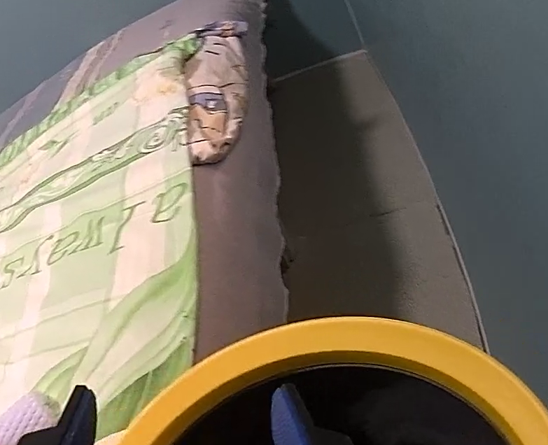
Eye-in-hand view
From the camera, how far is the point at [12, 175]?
About 85.0 cm
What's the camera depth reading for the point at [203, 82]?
About 74.3 cm
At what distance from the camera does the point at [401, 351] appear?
About 21.1 cm
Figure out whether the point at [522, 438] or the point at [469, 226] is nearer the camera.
The point at [522, 438]
